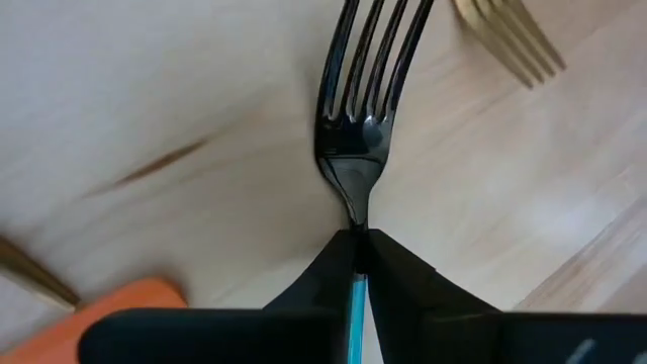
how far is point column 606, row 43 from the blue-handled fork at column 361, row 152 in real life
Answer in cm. 12.2 centimeters
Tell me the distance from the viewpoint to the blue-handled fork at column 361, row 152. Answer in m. 0.098 meters
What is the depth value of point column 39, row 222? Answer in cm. 8.1 centimeters
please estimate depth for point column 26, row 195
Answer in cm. 7.8 centimeters
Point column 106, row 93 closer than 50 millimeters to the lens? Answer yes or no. no
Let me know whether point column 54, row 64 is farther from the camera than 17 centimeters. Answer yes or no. no
